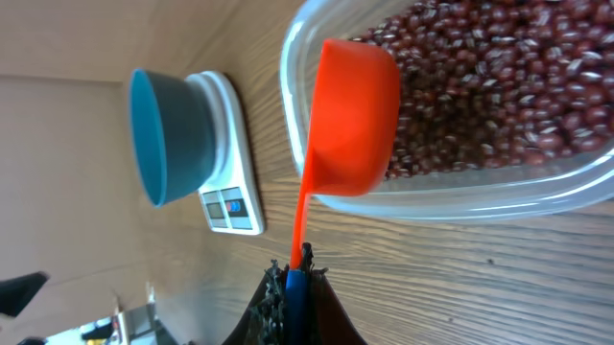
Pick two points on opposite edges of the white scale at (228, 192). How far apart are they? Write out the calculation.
True size ≈ 21.1 cm
Edge pixels: (204, 72), (236, 233)
Size in the image = √((236 − 204)² + (233 − 72)²) = 164 px
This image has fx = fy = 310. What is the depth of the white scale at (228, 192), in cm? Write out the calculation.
Depth = focal length × true size / size in the image = 310 × 21.1 / 164 = 39.9 cm
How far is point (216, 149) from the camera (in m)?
0.37
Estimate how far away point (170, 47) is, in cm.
58.6
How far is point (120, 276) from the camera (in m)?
1.04
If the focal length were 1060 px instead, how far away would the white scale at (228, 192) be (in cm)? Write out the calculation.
Depth = focal length × true size / size in the image = 1060 × 21.1 / 164 = 136.4 cm
